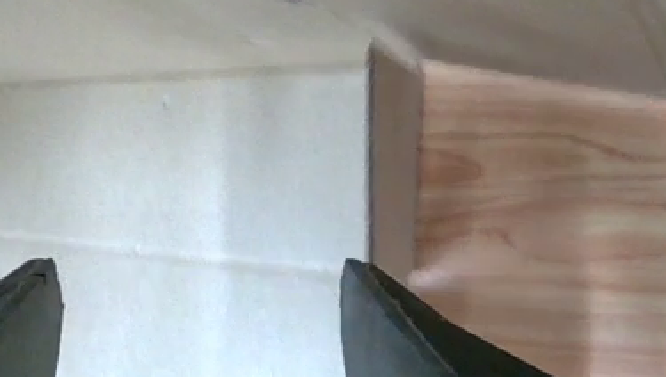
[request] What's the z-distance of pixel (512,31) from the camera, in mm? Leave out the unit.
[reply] 176
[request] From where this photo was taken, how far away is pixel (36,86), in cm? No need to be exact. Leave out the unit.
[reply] 28
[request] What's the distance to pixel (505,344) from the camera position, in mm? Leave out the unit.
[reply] 204
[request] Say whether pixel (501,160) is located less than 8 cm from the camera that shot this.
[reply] No.
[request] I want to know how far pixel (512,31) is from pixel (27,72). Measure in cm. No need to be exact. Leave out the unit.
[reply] 17
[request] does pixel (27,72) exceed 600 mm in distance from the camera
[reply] No.
